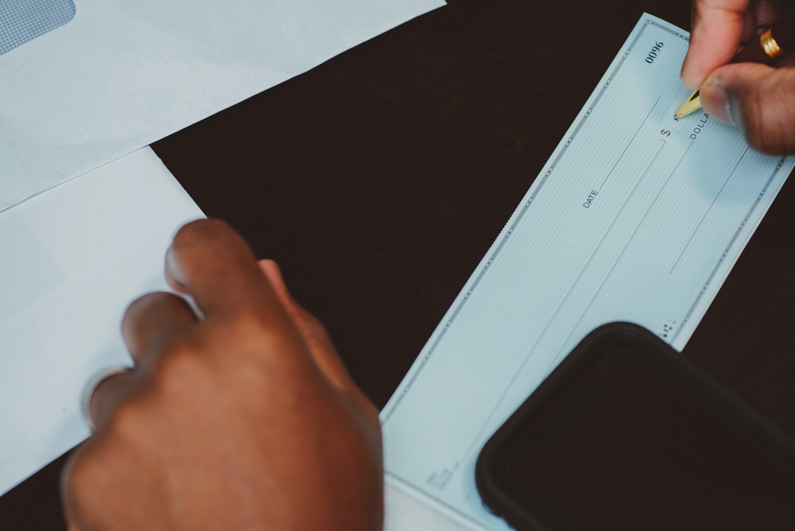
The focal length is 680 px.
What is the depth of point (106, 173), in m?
0.267
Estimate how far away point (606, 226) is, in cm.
26.3
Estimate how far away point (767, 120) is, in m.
0.241
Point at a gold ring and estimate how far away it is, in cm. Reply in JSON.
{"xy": [93, 388], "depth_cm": 21.6}
